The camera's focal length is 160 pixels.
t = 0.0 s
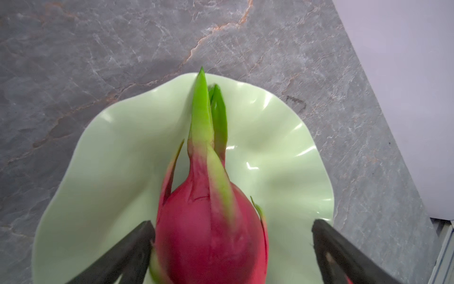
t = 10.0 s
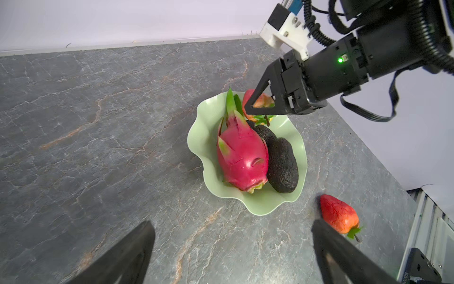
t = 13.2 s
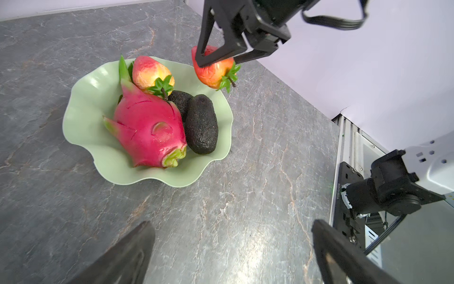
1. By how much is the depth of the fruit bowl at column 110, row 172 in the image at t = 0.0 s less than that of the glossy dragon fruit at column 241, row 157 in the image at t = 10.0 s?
126 millimetres
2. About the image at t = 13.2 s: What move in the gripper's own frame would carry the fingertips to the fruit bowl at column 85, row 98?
Left 191 millimetres / up 38 millimetres / forward 157 millimetres
